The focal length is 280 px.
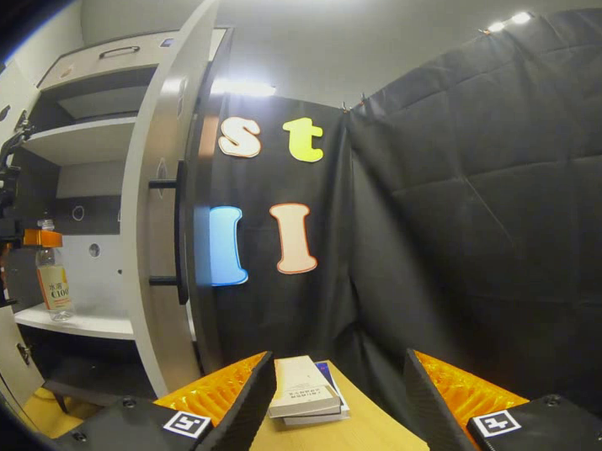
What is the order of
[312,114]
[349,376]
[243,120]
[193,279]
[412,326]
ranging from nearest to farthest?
[193,279], [412,326], [349,376], [243,120], [312,114]

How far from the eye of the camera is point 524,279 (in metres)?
0.484

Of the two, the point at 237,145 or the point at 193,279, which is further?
the point at 237,145

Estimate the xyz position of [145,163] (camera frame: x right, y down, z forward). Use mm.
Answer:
(-137, -62, 198)

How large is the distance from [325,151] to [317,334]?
963 millimetres

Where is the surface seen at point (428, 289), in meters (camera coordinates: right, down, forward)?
(0.412, 0.236, 0.770)

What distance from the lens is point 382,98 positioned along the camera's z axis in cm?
107.6

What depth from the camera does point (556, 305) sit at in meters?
0.389

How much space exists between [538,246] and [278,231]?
899mm

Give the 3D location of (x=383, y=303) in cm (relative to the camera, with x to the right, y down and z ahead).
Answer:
(30.6, 33.3, 93.0)

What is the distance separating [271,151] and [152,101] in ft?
3.264

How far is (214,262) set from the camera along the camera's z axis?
862 millimetres

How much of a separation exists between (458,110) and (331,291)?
942mm

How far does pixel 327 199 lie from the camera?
3.952 ft

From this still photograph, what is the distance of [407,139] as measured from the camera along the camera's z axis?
3.004ft

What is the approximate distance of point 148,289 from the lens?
205 millimetres

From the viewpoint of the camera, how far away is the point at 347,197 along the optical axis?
4.014 ft

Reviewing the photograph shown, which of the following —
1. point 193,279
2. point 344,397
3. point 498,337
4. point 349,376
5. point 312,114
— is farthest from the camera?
point 312,114

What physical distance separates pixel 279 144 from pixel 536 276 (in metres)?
1.141

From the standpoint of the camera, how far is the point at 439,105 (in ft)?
2.532

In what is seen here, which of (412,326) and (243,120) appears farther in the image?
(243,120)

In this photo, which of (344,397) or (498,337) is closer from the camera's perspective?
(498,337)

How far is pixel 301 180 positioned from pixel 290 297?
572mm
